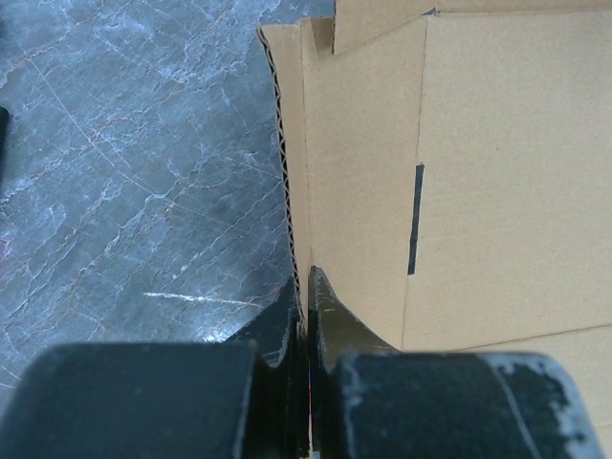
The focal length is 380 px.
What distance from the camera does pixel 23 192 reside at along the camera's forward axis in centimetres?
21.3

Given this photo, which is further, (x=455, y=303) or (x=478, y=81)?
(x=455, y=303)

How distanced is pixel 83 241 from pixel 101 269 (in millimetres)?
19

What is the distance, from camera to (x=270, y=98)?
235 mm

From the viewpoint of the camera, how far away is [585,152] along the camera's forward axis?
0.636ft

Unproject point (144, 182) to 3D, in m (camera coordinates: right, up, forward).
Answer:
(-0.099, 0.029, 0.221)

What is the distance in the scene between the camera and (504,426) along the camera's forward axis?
0.03m

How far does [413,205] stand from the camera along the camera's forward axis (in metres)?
0.18

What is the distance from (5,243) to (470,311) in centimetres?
26.5

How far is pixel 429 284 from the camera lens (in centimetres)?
19.9

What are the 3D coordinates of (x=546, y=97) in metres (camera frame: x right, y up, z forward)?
(0.114, 0.065, 0.179)

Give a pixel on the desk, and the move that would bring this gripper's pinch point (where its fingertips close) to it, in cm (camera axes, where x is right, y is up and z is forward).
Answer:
[124, 172], offset (-10.9, 5.3, 7.1)

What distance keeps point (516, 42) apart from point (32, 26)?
0.27 metres

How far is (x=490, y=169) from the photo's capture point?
0.604 feet

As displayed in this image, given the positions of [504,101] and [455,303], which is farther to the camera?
[455,303]

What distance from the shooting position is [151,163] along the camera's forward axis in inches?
8.77

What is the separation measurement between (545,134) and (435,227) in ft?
0.23

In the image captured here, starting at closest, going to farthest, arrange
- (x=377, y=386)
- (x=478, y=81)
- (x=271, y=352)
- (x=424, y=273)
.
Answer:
(x=377, y=386)
(x=271, y=352)
(x=478, y=81)
(x=424, y=273)
